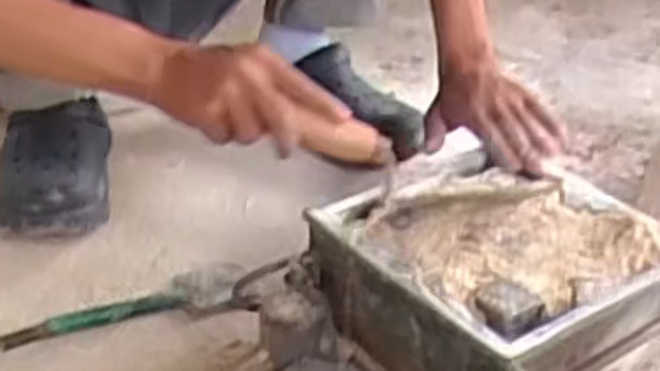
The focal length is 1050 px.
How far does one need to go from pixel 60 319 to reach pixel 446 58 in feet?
1.459

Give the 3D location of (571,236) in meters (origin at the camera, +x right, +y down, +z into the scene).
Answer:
(0.191, 0.041, 0.844)

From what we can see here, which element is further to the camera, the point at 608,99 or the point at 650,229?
the point at 608,99

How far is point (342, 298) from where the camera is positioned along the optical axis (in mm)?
863

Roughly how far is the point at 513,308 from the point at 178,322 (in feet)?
0.991

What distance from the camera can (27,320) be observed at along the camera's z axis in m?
0.902

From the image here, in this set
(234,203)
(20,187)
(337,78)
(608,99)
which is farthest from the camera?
(608,99)

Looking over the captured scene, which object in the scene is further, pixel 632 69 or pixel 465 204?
pixel 632 69

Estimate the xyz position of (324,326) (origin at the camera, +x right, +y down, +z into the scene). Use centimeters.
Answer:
(-0.4, 10.8, 80.5)

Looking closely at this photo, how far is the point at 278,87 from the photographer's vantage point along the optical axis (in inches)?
31.71

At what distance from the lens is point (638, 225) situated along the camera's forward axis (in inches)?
33.26

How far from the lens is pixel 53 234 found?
3.135ft

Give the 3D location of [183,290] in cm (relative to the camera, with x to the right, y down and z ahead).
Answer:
(-13.1, 9.4, 93.0)

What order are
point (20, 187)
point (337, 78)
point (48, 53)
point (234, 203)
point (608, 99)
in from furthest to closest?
point (608, 99) → point (337, 78) → point (234, 203) → point (20, 187) → point (48, 53)

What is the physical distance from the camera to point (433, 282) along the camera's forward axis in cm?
77.8

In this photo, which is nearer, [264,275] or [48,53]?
[48,53]

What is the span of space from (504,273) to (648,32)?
0.973m

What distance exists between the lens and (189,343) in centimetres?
89.4

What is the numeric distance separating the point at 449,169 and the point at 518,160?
61mm

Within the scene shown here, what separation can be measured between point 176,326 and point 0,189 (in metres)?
0.222

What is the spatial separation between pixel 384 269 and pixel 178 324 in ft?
0.695

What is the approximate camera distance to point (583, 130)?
4.327 ft

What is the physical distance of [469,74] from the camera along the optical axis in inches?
41.01
